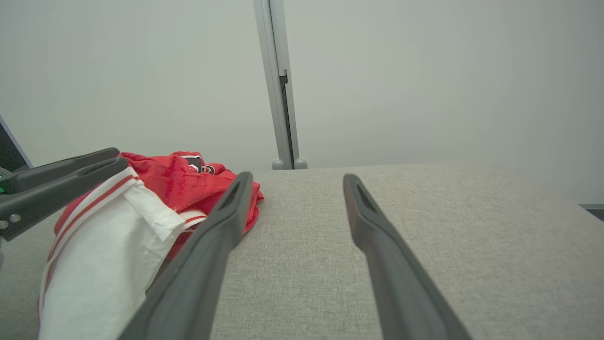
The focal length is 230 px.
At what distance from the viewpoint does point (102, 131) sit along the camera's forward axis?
72.0cm

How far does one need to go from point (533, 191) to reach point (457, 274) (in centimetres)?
21.1

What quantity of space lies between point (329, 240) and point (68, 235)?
22.0cm

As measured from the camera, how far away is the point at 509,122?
0.579 meters

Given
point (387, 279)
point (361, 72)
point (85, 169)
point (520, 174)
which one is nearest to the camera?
point (387, 279)

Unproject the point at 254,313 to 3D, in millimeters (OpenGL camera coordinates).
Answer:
(-37, -118, -185)

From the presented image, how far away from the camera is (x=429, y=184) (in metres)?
0.329

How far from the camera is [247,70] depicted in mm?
592

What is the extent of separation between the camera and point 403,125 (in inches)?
24.28

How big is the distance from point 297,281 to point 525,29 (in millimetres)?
705

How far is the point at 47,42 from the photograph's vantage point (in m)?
0.600

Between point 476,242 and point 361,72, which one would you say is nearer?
point 476,242

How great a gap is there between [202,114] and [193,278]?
0.676 m

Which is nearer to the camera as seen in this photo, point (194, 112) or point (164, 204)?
point (164, 204)

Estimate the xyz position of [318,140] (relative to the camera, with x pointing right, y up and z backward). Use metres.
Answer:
(0.053, 0.079, -0.667)

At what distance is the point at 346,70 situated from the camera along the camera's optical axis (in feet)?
1.861

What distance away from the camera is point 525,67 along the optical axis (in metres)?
0.516

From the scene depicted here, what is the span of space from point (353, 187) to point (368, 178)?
277mm

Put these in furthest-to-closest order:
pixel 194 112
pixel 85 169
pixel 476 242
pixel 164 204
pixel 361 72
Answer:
pixel 194 112 → pixel 361 72 → pixel 476 242 → pixel 164 204 → pixel 85 169

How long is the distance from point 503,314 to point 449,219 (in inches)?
4.31

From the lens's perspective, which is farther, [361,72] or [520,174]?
[361,72]

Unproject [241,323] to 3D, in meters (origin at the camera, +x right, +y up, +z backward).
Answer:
(-0.046, -0.123, -0.180)

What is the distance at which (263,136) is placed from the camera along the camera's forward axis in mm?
676
